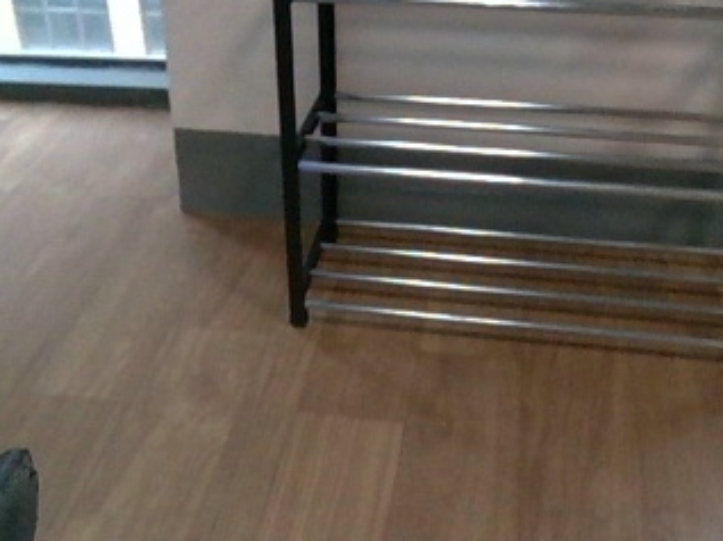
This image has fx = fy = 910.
Question: I'm checking: the surface at (5, 369) further than 25 in from the camera? Reply YES or NO.
Answer: YES

Question: Please verify whether the lens is less than 70 in from the surface at (471, 248). Reply YES or NO.
Answer: YES

Question: How far does the surface at (64, 7) lie from the point of view of this shot?
Answer: about 62.3 in

Question: What is the distance between the surface at (64, 7) and the surface at (69, 308), measured point to point?
Answer: about 31.3 in

Question: Is the gap between the camera and the surface at (323, 296) smaller than 20 in? Reply YES or NO.
Answer: NO

Question: How much distance separates the camera from the surface at (649, 401)?
Answer: about 34.3 in

Question: How far is the surface at (705, 287) from me, looking through this camera?
Answer: about 41.1 in

